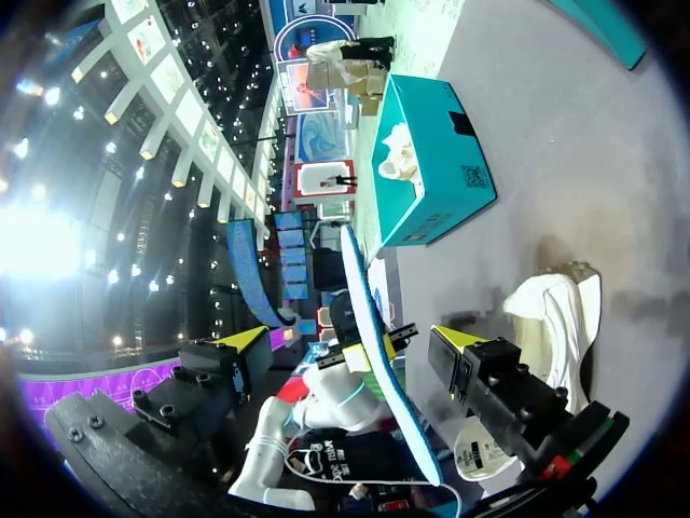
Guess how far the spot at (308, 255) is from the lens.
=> Approximately 800.0cm
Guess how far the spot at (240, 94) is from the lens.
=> Approximately 705.7cm
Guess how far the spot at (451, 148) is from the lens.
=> Approximately 33.0cm
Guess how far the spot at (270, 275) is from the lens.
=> Approximately 809.1cm
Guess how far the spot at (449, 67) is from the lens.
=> Approximately 35.8cm
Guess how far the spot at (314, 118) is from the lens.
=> Approximately 745.7cm
